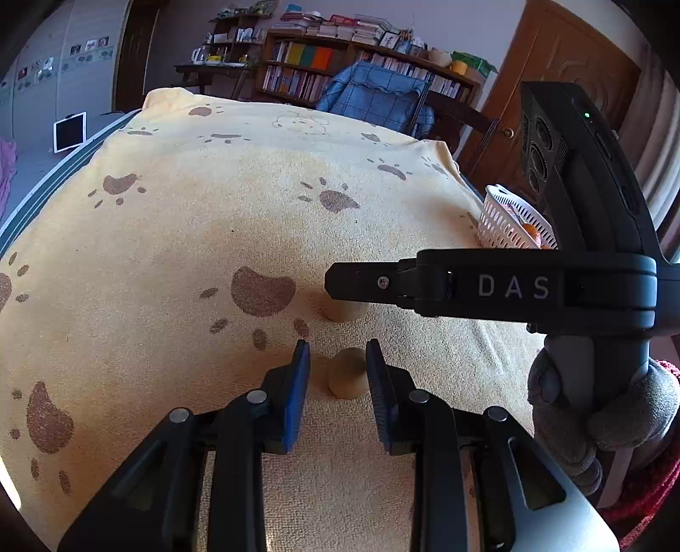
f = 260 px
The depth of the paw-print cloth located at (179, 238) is 6.6 inches.
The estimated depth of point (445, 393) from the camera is 6.0 inches.
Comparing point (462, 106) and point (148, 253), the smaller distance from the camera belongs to point (148, 253).
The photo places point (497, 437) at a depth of 2.2 inches.
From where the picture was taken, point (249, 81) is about 63.8 inches away.
